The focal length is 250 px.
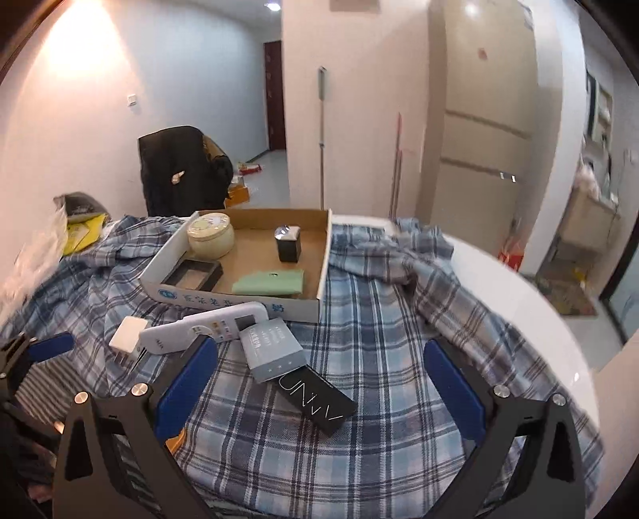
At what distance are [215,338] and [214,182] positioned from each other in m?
1.414

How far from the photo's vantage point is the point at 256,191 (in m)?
2.562

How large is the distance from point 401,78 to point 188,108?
2110mm

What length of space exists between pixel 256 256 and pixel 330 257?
4.27 inches

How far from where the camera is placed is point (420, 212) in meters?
1.449

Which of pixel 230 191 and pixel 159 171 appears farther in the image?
pixel 230 191

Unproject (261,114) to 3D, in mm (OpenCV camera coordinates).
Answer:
(-985, -2637, 3586)

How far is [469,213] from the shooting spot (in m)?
1.130

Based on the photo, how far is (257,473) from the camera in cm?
13.6

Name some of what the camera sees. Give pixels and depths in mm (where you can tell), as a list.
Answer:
- cardboard tray (324, 264)
- white remote (203, 327): 220 mm
- black box (315, 395): 180 mm
- grey box (271, 347): 201 mm
- round tin (210, 236): 324 mm
- plaid cloth (359, 399): 192 mm

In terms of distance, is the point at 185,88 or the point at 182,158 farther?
the point at 185,88

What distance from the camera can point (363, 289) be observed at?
0.305 m

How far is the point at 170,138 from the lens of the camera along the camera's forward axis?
1171 millimetres

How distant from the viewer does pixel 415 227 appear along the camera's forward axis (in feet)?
1.268

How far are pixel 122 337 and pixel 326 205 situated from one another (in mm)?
1698

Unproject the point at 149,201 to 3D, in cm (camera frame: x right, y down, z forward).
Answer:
(-113.8, -44.2, 132.5)

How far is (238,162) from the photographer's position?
10.405 ft

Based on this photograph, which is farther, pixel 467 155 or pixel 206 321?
pixel 467 155
